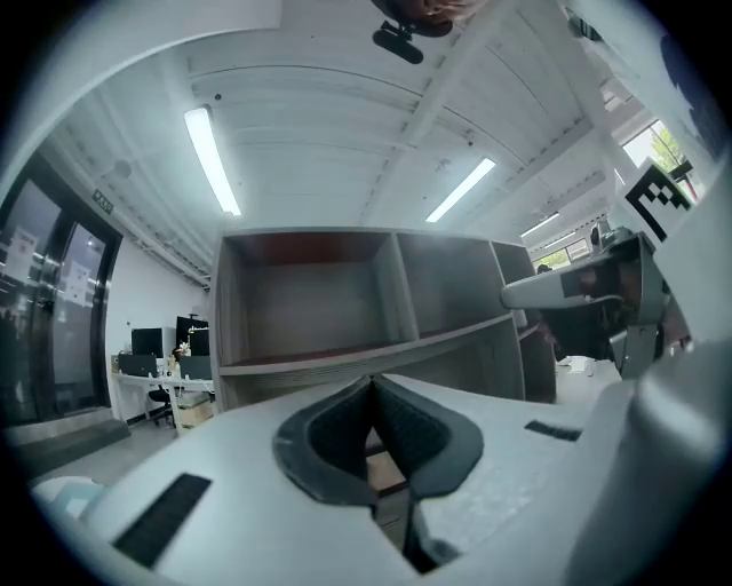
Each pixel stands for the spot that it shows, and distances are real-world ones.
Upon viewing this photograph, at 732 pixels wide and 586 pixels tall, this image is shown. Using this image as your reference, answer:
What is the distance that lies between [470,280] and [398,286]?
1.007 feet

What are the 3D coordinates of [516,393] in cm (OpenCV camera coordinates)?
(39.7, 27.1, 33.4)

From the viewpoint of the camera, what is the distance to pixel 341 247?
1.139 feet

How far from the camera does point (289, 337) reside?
343 millimetres

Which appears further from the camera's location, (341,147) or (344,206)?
(344,206)

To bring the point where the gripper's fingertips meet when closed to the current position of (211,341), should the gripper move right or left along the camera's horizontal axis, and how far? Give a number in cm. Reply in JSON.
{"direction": "left", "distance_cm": 22.9}

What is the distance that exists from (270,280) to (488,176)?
122.53 inches

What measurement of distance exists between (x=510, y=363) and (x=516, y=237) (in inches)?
188.92

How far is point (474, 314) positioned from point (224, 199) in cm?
216.0

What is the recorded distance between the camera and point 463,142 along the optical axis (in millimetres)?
1477

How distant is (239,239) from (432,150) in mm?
2287

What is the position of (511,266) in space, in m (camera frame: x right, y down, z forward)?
(0.538, -0.095, 0.530)

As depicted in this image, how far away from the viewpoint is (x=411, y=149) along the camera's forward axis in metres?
1.420

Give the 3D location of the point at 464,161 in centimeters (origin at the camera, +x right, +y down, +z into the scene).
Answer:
(127.1, -169.1, 175.5)

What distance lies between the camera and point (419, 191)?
7.439 ft

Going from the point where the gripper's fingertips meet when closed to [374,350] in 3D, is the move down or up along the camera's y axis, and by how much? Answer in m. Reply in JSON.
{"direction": "down", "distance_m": 0.037}

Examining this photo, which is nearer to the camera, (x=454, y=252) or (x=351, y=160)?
(x=454, y=252)

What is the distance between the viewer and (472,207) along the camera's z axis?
8.892ft

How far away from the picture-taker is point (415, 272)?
1.548 ft

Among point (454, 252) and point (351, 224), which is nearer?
point (454, 252)

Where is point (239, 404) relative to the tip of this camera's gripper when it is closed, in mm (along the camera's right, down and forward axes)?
(-216, 131, 104)

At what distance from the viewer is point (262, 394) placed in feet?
0.957

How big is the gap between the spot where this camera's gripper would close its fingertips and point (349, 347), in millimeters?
254

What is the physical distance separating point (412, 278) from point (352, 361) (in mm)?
299

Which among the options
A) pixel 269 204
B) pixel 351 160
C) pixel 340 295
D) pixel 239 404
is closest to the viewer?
pixel 239 404

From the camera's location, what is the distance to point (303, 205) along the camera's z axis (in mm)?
2237

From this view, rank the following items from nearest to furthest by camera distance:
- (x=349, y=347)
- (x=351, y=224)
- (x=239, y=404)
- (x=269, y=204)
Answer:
(x=239, y=404), (x=349, y=347), (x=269, y=204), (x=351, y=224)
